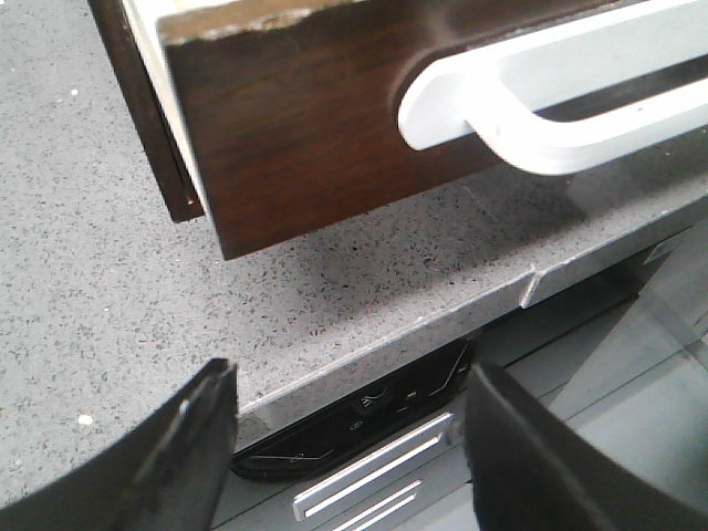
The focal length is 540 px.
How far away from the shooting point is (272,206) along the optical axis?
15.6 cm

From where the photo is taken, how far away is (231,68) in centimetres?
11.6

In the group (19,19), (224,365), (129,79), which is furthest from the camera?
(19,19)

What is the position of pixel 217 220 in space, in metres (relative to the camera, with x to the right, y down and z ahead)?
(-0.038, -0.006, 0.151)

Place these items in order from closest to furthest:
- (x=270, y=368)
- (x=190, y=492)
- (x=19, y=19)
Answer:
(x=190, y=492)
(x=270, y=368)
(x=19, y=19)

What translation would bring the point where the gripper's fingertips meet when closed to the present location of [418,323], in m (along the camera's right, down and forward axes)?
(0.034, 0.009, 0.168)

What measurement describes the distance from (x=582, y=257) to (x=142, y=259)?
248 mm

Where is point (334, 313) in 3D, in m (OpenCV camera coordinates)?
(-0.011, 0.037, 0.286)

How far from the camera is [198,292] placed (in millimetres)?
292

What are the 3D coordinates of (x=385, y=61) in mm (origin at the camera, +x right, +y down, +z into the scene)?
(8, -45, 134)

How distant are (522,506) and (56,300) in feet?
0.890

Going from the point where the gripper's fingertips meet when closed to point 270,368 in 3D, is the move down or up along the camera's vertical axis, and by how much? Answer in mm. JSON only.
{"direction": "down", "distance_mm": 28}

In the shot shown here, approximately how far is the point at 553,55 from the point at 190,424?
0.134m

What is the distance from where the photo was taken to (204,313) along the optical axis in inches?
11.22

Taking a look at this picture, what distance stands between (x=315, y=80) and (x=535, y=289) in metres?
0.228

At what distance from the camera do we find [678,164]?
0.356 meters

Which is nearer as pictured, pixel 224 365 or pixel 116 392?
pixel 224 365

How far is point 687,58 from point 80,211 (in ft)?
1.019

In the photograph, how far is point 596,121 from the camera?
0.464 ft

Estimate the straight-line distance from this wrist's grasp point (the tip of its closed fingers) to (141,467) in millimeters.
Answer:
52

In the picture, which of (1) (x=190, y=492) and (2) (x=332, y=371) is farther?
(2) (x=332, y=371)

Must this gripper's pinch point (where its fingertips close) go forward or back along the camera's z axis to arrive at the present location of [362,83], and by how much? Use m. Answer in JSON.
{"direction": "forward", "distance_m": 0.020}

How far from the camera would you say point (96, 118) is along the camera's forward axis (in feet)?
1.226

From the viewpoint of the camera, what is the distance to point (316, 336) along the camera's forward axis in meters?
0.278

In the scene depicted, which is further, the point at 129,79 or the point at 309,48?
the point at 129,79

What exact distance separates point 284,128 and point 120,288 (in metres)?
0.198

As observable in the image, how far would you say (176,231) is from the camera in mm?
317
